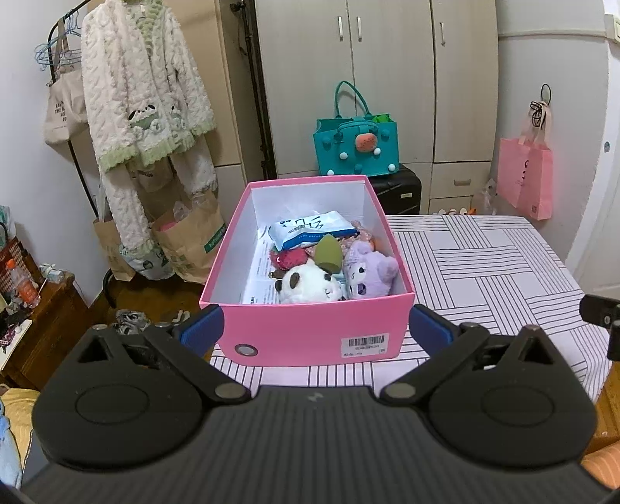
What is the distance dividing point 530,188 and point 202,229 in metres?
1.322

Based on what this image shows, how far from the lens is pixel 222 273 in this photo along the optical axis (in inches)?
12.97

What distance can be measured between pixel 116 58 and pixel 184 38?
363 millimetres

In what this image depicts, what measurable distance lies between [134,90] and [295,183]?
0.691 m

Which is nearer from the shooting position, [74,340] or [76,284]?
[74,340]

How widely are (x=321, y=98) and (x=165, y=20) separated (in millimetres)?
720

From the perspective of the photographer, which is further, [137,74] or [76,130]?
[76,130]

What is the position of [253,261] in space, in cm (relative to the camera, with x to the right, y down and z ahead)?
(-10.0, 3.8, 48.1)

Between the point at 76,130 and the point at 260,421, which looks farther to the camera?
the point at 76,130

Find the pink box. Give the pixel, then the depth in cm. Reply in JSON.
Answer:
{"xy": [310, 333], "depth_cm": 27.5}

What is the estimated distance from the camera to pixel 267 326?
268 millimetres

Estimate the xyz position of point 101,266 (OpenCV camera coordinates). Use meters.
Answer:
(-1.130, 0.146, 1.239)

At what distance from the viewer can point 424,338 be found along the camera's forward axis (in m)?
0.113

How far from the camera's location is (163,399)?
0.052 meters

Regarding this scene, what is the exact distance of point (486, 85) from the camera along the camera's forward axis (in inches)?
39.50

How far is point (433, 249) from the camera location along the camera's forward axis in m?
0.477

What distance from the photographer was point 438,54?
94.3 cm

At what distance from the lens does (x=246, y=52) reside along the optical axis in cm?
116.8
